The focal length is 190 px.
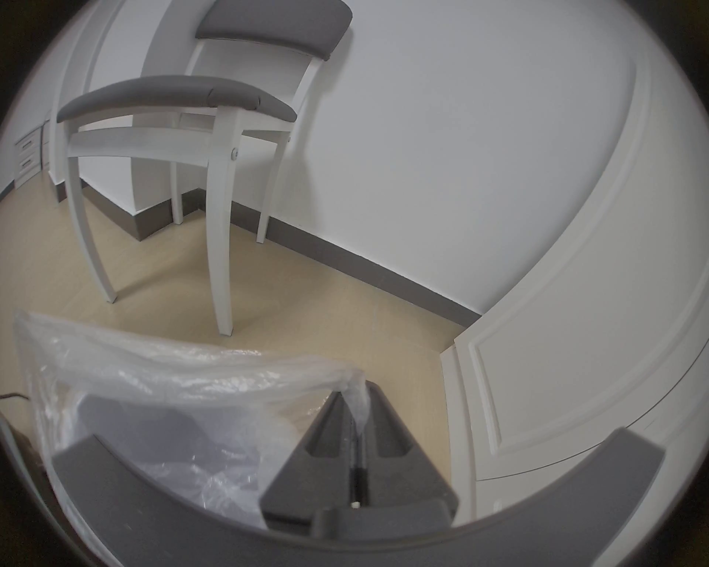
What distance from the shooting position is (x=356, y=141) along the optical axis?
1.456 feet

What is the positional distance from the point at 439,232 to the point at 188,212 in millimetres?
922

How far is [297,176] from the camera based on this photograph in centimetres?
52.5

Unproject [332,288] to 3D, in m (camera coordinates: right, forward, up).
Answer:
(-0.074, 0.632, -0.014)

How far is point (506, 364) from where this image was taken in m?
0.346

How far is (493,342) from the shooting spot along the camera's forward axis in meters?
0.408

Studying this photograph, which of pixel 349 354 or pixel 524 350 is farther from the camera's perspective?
pixel 349 354

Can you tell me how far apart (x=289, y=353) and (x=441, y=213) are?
1.868 ft

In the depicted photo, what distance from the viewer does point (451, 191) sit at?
1.593 feet

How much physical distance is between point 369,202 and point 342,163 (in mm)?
137

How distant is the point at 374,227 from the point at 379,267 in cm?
14.8

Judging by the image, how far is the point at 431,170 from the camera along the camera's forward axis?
46.1cm

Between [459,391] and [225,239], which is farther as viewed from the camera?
[459,391]

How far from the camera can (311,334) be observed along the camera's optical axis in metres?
0.476

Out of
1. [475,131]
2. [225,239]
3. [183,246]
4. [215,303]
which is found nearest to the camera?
[225,239]

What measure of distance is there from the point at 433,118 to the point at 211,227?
1.812 feet

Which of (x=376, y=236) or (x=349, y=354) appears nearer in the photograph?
(x=349, y=354)

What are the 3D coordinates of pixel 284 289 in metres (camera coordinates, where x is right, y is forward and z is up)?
(-0.206, 0.543, -0.018)

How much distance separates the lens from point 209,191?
0.178 m

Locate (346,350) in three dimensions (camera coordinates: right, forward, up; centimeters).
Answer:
(-2.2, 48.5, -17.4)

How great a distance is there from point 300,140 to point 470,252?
2.106 feet

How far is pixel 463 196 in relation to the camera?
0.486 meters

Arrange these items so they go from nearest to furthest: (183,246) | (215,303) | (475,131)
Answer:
1. (215,303)
2. (475,131)
3. (183,246)
